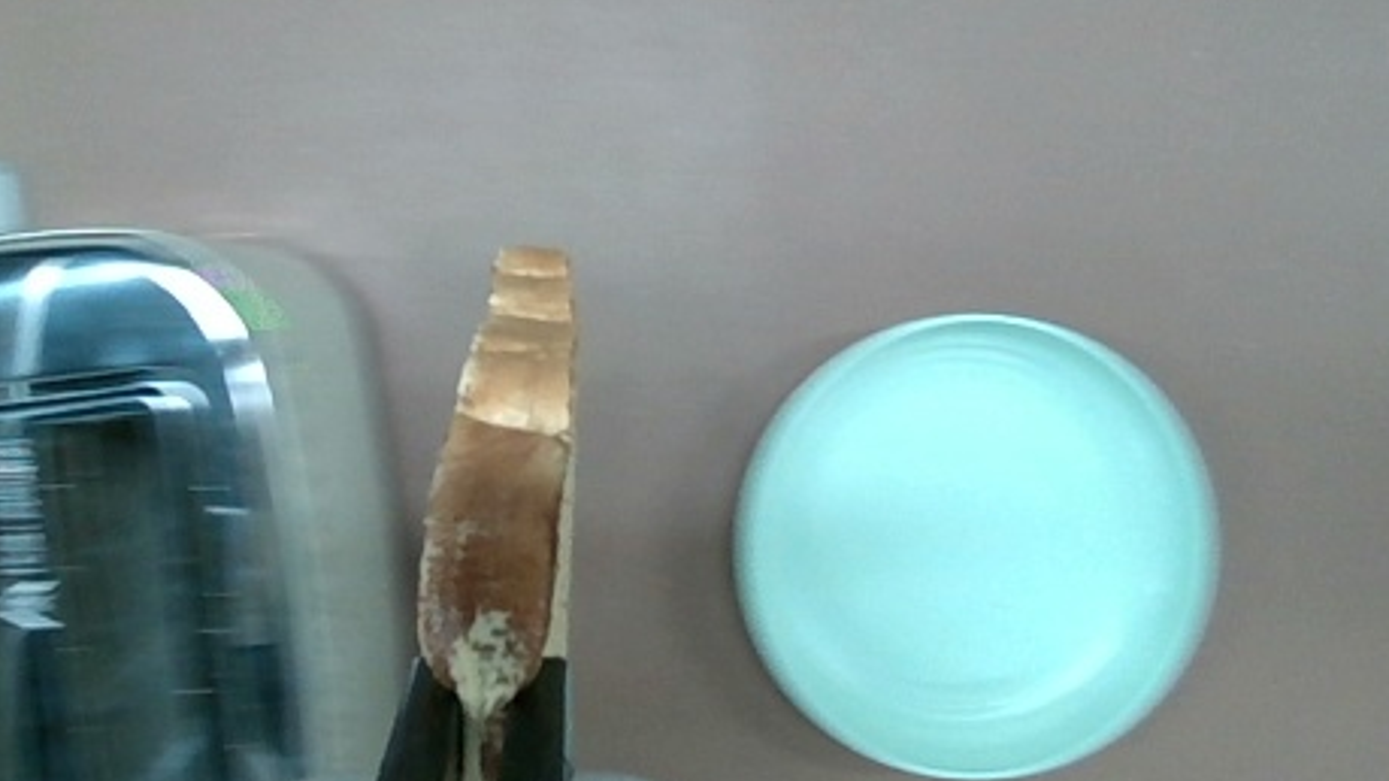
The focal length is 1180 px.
Query: Find the true width of the pale green plate. Use metres. Answer in JSON.
Result: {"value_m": 0.207}
